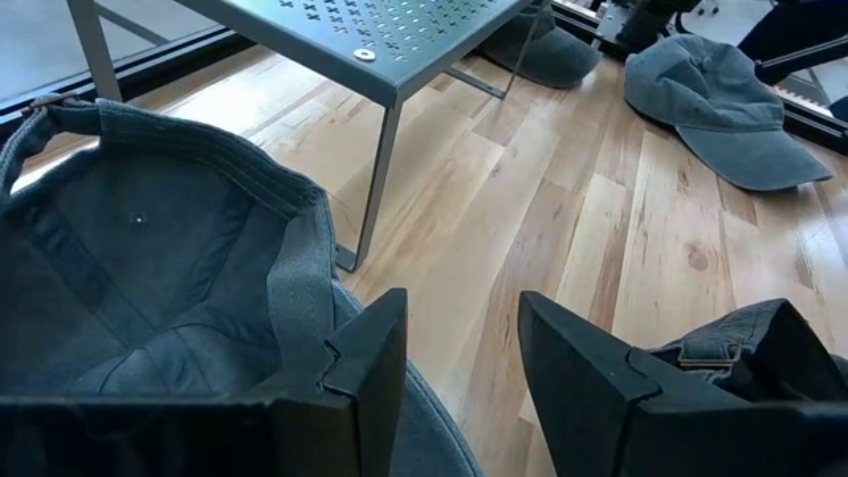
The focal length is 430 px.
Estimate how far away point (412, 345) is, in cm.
26.6
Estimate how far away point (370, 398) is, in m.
0.063
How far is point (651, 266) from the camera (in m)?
0.368
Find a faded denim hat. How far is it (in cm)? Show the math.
Location: (693, 86)
Opposite edges: (648, 48), (814, 181)
Span in pixels = √((814 − 648)² + (181 − 48)²) = 213 px
Real span ≈ 25.2 cm
Depth = focal length × real span ÷ span in pixels = 430 × 25.2 ÷ 213 = 50.9 cm
